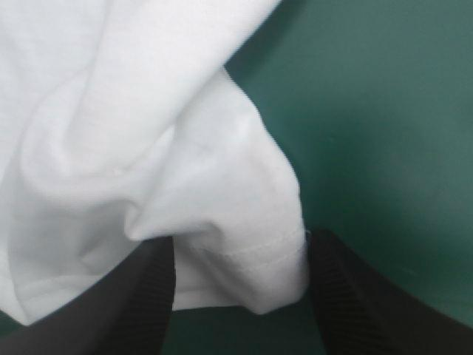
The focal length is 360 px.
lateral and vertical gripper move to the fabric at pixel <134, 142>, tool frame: left by 3 cm, up by 4 cm
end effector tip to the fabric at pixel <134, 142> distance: 5 cm
